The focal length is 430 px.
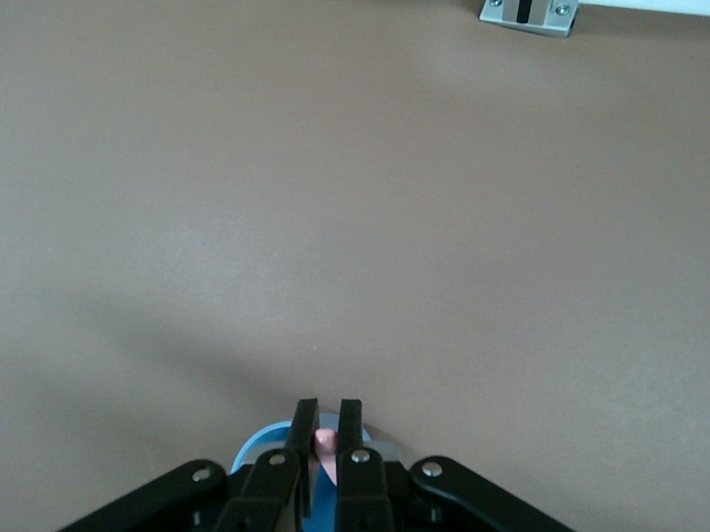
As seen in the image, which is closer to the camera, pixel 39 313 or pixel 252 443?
pixel 252 443

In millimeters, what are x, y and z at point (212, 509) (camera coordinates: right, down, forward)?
(-36, 60, 106)

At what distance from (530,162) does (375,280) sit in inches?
6.31

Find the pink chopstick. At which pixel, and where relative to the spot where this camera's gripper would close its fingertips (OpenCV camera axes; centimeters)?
(324, 440), offset (0.0, -0.3, -2.4)

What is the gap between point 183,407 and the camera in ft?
1.176

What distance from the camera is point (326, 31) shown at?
429 millimetres

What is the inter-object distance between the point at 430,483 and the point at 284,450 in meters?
0.042

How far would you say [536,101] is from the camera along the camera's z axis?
362mm

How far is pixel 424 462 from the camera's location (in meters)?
0.112

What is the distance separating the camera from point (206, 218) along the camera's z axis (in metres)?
0.403

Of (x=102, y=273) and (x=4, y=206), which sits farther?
(x=4, y=206)

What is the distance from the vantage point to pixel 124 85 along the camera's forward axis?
469 mm

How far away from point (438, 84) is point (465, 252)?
15.9 cm

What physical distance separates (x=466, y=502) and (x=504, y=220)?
279 millimetres

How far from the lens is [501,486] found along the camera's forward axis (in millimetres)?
297

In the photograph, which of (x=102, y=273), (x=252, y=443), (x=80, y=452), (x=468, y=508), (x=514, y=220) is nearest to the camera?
(x=468, y=508)

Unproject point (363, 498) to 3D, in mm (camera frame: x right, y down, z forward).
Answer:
(1, 51, 94)

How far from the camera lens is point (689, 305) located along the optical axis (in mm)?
301
